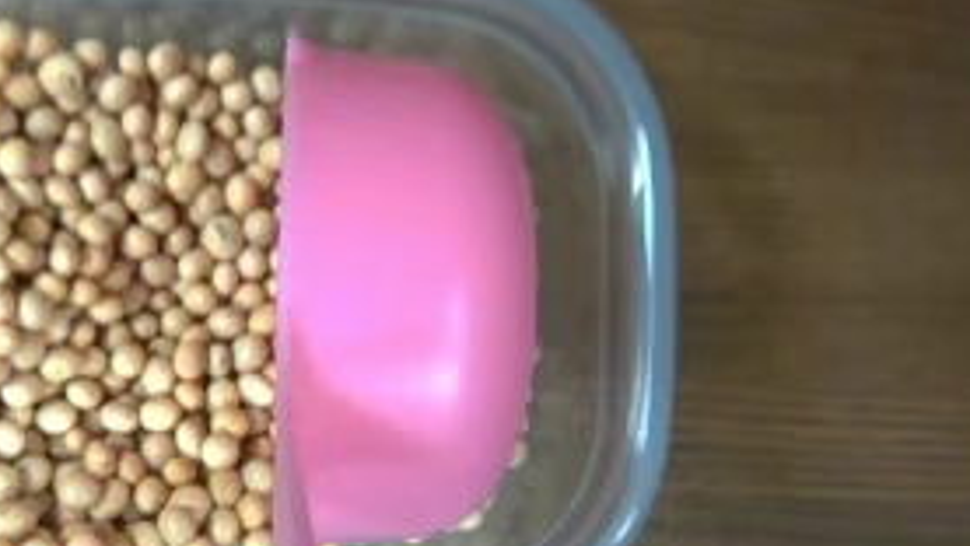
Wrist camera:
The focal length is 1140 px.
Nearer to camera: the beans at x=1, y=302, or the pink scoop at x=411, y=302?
The pink scoop.
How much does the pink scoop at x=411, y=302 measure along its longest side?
0.061 m.
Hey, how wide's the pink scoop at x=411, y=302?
0.032 m.
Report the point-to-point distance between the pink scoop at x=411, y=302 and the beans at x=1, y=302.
0.082 m.
